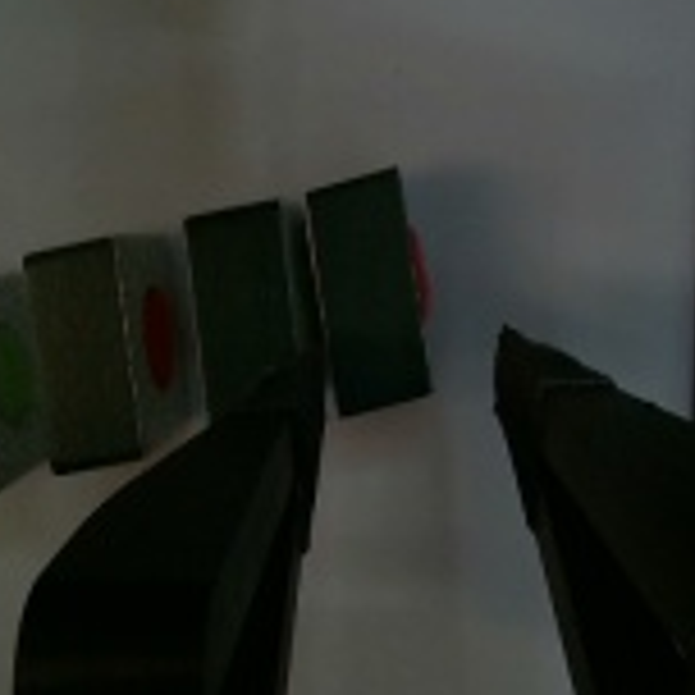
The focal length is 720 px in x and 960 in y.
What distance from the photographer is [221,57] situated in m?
0.177

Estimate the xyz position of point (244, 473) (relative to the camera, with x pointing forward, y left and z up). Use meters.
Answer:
(0.098, 0.014, -0.013)

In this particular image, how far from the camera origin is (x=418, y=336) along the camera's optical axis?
0.503ft

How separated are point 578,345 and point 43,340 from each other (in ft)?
0.414

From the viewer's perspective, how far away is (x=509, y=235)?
0.178m

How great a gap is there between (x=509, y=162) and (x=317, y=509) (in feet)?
0.272

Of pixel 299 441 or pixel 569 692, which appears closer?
pixel 299 441

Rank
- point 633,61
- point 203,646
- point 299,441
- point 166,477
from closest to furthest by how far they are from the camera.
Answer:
point 203,646, point 166,477, point 299,441, point 633,61

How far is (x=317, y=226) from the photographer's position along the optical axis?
15.2 centimetres

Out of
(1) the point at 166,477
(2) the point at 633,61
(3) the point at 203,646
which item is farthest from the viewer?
(2) the point at 633,61

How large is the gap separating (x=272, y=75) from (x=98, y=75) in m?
0.044

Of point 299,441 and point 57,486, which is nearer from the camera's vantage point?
point 299,441

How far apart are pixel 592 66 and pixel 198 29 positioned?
0.098 meters

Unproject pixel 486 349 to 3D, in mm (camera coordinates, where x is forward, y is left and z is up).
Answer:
(182, -36, 0)

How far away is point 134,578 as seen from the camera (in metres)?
0.079

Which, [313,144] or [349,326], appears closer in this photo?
[349,326]

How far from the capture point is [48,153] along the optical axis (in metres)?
0.182

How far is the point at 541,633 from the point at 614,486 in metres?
0.109

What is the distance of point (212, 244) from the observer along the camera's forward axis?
151 millimetres

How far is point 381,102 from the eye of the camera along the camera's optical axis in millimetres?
176

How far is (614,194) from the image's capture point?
0.576 feet

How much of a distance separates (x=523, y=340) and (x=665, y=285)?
0.066 meters

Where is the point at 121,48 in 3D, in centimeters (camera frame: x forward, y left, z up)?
(17.8, 5.7, 5.6)
